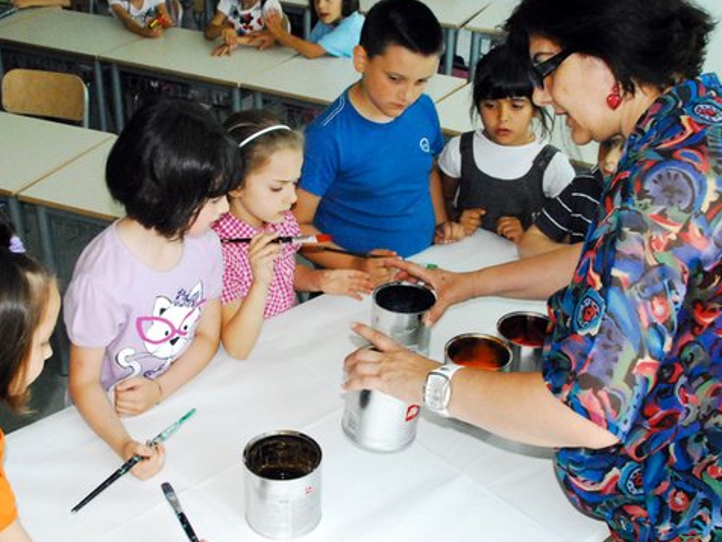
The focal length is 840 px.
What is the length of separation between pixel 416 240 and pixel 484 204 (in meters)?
0.24

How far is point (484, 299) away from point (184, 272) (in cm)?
68

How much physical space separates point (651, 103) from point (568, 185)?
3.80ft

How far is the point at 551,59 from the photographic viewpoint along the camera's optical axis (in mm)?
1079

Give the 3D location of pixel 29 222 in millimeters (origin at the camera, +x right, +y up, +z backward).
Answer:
(-1619, 237, -4043)

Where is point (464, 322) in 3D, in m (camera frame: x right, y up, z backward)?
(0.22, -0.11, -1.75)

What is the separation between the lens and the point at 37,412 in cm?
270

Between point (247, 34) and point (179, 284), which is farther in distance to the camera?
point (247, 34)

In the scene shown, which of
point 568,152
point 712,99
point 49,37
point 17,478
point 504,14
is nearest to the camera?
point 712,99

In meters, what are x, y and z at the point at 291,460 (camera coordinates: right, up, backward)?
(-0.10, -0.27, -1.18)

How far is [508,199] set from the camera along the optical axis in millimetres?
2269

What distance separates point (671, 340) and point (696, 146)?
8.7 inches

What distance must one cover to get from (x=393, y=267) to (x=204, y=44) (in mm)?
2646

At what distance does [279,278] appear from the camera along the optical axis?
188 cm

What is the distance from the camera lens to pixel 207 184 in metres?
1.37

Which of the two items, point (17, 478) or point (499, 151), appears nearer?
point (17, 478)

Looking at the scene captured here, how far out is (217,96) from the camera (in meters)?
3.78

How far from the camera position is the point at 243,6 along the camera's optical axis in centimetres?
439

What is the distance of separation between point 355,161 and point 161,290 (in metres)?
0.71

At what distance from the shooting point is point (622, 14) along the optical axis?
1021 millimetres

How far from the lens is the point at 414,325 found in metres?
1.52

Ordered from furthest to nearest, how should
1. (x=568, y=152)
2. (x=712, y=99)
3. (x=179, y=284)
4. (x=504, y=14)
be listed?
(x=504, y=14) → (x=568, y=152) → (x=179, y=284) → (x=712, y=99)

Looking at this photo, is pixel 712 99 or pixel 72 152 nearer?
pixel 712 99
